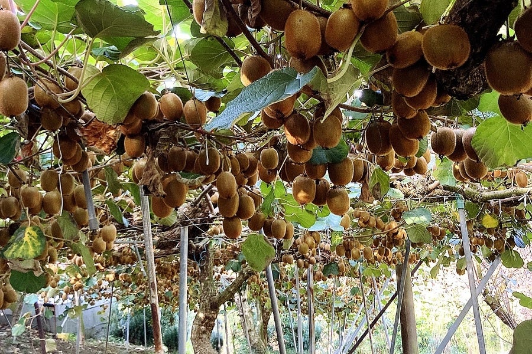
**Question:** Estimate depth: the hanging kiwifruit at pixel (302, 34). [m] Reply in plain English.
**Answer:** Approximately 0.659 m.

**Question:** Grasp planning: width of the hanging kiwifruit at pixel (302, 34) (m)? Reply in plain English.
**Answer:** Probably around 0.047 m.

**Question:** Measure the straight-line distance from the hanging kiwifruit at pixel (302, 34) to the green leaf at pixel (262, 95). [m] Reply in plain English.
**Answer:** That's roughly 0.093 m.

